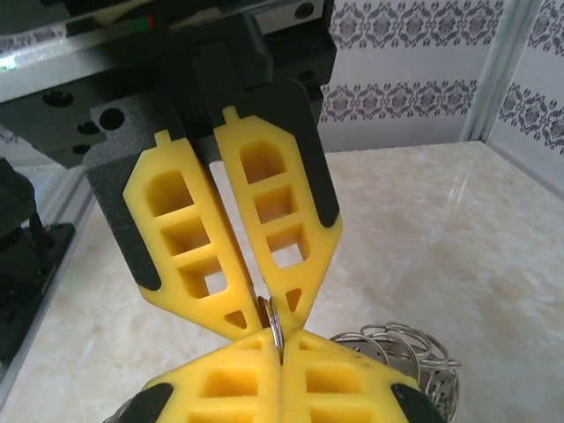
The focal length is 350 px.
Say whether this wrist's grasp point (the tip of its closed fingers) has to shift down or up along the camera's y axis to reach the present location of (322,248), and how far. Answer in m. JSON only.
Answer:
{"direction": "up", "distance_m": 0.026}

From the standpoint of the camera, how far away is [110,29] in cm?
8.6

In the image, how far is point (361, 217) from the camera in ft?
1.623

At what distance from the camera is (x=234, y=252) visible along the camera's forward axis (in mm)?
91

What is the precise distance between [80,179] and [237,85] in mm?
588

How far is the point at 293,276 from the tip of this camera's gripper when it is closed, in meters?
0.019

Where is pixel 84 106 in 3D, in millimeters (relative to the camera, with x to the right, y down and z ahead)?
(-53, -29, 92)

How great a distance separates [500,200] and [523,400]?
0.322 metres

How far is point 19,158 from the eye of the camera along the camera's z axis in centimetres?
61.4

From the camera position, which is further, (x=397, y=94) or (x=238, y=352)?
(x=397, y=94)

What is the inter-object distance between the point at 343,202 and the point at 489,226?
20.4 cm

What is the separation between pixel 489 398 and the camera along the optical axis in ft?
0.962

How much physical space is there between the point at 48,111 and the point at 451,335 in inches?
14.64

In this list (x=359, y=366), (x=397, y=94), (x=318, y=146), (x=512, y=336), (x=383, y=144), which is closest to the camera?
(x=359, y=366)

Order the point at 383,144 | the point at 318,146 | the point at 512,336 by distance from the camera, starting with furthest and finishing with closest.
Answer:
1. the point at 383,144
2. the point at 512,336
3. the point at 318,146

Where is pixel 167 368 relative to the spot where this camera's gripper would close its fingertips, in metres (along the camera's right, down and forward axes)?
(-0.105, 0.105, 0.222)

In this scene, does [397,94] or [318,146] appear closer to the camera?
[318,146]

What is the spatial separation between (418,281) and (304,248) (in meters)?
0.340

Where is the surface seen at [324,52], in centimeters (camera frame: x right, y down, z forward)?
(1.4, -5.3, 11.3)

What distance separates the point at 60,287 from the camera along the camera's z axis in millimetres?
391

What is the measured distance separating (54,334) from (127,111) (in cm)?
35.0

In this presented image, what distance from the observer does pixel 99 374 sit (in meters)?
0.310

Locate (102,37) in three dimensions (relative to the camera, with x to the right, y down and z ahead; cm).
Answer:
(-4.5, -4.4, 8.5)

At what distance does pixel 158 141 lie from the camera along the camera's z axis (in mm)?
86

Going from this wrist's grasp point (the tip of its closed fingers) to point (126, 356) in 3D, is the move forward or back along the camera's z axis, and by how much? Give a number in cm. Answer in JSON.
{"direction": "forward", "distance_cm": 23.2}

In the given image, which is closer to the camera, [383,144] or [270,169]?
[270,169]

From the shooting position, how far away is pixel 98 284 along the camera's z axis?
1.295 feet
